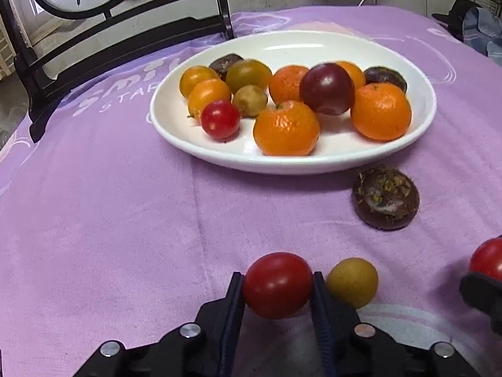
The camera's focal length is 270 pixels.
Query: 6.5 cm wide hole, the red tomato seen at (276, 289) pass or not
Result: yes
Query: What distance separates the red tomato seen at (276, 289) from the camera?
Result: roughly 10.5 cm
